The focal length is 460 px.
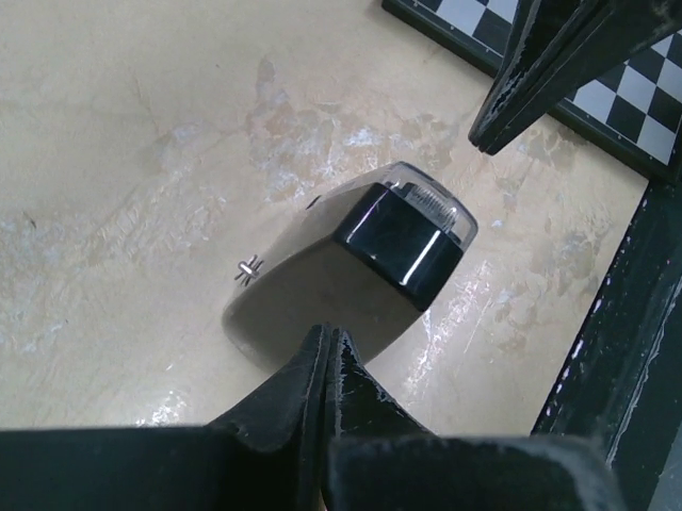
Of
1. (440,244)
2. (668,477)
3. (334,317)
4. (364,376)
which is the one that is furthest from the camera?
(668,477)

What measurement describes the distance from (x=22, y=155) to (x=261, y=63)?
0.588ft

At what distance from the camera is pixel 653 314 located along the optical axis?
1.272ft

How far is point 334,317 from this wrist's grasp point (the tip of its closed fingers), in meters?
0.03

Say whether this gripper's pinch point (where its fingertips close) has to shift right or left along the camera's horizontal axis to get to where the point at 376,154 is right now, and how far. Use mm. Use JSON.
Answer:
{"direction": "right", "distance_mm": 32}

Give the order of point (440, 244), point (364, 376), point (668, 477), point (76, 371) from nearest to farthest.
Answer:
1. point (364, 376)
2. point (440, 244)
3. point (76, 371)
4. point (668, 477)

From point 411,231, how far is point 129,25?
0.31 meters

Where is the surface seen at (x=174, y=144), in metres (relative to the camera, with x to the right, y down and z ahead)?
(-0.120, -0.080, 0.333)

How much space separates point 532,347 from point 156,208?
30.5 cm

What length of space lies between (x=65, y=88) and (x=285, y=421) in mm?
341

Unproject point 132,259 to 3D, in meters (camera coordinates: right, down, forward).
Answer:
(-0.140, 0.003, 0.312)

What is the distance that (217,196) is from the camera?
33.3 centimetres

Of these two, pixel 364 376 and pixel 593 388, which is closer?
pixel 364 376

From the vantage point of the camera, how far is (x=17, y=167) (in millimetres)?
308

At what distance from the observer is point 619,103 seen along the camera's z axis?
40.4cm

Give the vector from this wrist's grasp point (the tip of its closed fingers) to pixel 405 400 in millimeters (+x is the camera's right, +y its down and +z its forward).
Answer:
(51, 81, 184)

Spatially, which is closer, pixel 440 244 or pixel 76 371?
pixel 440 244

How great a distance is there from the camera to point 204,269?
321 millimetres

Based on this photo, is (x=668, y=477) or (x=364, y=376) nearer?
(x=364, y=376)

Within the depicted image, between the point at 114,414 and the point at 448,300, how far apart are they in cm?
24.5

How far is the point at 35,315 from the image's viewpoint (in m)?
0.29

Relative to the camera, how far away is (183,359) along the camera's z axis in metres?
0.31

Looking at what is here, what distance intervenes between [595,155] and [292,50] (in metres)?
0.29

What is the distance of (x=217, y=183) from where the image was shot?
0.33 meters

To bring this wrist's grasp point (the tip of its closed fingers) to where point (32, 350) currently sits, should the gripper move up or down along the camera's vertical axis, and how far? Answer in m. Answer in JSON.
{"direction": "down", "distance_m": 0.034}

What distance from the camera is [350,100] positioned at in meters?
0.37

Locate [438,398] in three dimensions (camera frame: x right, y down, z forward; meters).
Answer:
(0.073, 0.107, 0.338)
